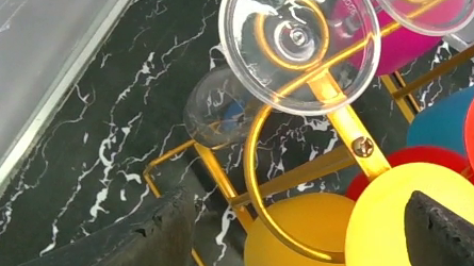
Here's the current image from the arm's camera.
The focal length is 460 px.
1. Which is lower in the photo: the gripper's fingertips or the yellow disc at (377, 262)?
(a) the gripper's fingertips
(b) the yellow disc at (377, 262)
(b)
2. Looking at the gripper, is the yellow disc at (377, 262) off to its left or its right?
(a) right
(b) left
(a)
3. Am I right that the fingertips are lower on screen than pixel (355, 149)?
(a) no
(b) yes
(b)
